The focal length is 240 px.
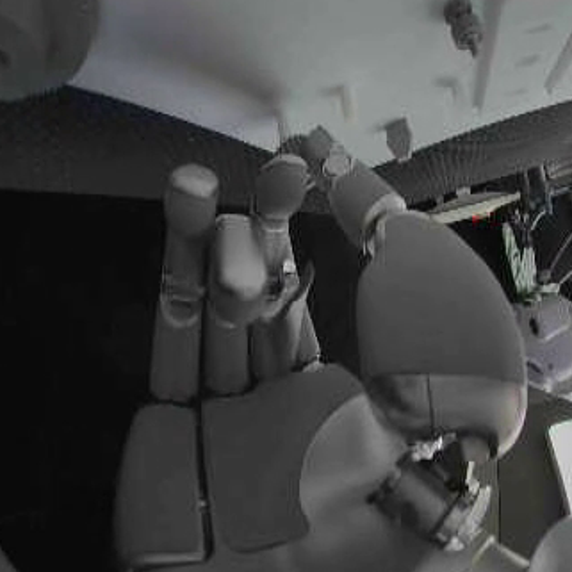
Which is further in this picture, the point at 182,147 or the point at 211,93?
the point at 182,147

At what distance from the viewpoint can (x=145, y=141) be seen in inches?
5.30

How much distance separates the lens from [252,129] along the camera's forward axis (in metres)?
0.142

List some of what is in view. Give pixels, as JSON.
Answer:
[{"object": "gear", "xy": [20, 4]}]

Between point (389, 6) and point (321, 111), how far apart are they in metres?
0.074

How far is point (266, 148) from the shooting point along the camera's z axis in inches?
6.75

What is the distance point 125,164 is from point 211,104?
9.6 cm

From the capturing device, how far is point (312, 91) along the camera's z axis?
11.2 cm

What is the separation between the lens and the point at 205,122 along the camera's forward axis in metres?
0.125

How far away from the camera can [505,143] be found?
210 mm

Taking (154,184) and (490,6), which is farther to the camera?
(154,184)

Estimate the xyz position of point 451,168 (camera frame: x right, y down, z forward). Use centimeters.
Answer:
(27.0, -14.6, 30.6)

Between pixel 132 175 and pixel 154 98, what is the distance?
0.100 metres

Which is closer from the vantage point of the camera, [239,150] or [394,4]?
[394,4]

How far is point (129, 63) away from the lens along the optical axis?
7.0cm

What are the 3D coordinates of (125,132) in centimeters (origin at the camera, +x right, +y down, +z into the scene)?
(-10.4, -7.0, 11.9)

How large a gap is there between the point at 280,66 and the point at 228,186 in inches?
6.61

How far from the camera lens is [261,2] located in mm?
59
